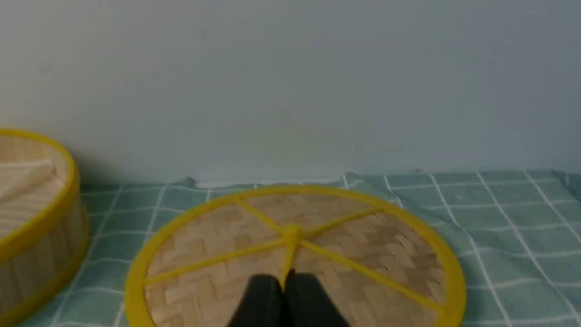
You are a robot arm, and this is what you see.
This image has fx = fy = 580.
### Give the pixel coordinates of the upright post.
No upright post visible

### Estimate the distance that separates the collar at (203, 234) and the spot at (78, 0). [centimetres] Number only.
Collar not visible

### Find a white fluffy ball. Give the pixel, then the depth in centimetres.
White fluffy ball not visible

### Find out if the spot at (209, 298) is farther than 20 cm from the camera
Yes

### Locate the lid with one point.
(354, 246)

